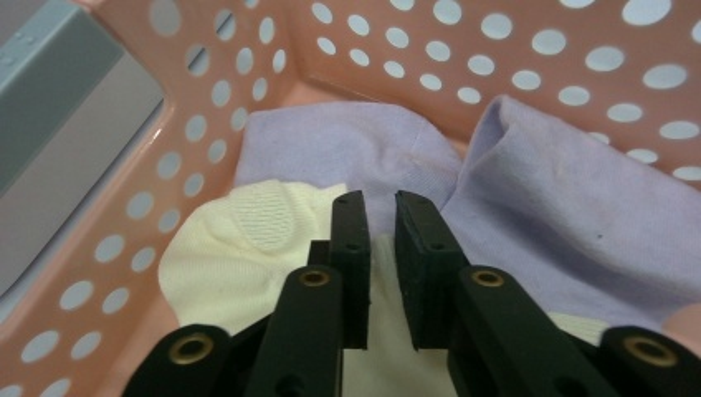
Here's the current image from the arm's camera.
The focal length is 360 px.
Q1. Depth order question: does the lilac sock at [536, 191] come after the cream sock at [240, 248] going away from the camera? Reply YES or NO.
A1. NO.

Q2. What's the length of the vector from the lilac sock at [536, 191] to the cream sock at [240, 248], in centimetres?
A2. Approximately 9.3 cm.

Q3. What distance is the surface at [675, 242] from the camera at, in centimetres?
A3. Approximately 10.2 cm.

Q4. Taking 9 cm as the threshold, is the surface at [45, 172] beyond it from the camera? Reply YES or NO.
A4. YES.

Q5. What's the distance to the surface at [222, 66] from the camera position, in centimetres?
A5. Approximately 11.8 cm.

